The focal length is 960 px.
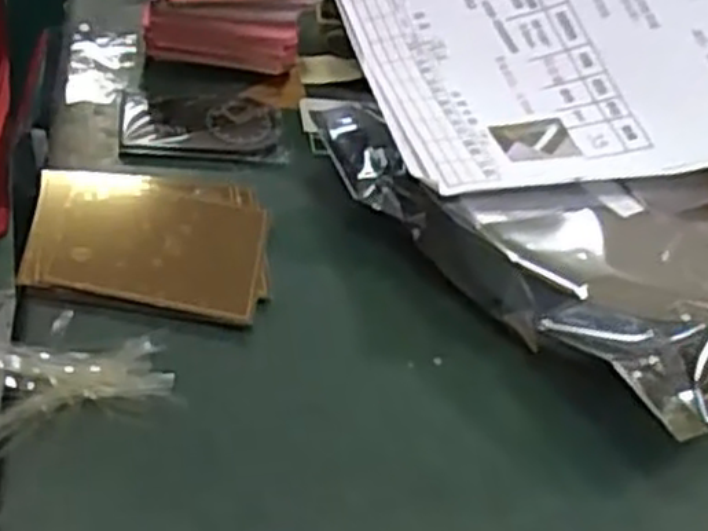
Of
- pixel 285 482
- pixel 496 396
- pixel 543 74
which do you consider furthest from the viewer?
pixel 543 74

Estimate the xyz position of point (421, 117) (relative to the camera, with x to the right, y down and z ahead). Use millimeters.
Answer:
(31, -73, 487)

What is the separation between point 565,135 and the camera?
1.621 ft

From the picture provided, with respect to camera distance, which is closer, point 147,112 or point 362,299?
point 362,299

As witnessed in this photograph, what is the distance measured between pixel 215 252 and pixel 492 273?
0.418ft

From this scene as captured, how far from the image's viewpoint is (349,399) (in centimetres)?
41.6

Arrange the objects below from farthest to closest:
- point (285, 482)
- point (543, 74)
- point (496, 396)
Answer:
point (543, 74), point (496, 396), point (285, 482)

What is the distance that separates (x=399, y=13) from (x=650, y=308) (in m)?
0.21

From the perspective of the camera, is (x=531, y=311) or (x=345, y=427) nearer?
(x=345, y=427)

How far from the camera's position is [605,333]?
1.435 feet

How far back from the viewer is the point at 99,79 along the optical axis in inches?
21.48

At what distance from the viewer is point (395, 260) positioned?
474mm

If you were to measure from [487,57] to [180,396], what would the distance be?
24.9cm

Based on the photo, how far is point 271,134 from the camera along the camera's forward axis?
1.716ft

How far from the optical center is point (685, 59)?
52.1cm

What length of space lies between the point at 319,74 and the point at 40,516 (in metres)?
0.34

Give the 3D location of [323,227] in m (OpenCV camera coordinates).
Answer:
(-0.016, -0.019, 0.486)

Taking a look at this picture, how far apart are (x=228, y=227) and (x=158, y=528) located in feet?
0.53

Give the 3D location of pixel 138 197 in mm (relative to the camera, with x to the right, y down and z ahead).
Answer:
(-108, -34, 472)

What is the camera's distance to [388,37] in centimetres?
52.7

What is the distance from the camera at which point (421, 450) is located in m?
0.41

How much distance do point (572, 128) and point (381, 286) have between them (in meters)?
0.12
